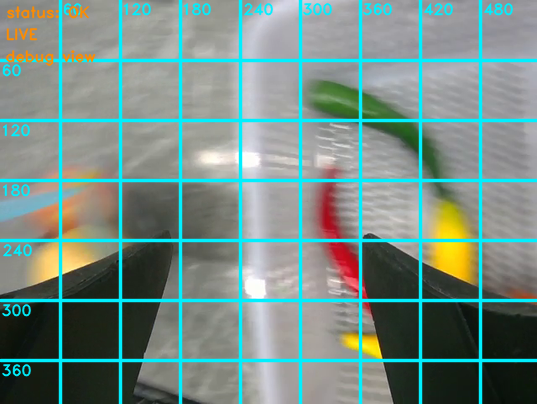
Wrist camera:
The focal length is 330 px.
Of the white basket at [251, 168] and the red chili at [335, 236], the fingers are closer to the white basket.
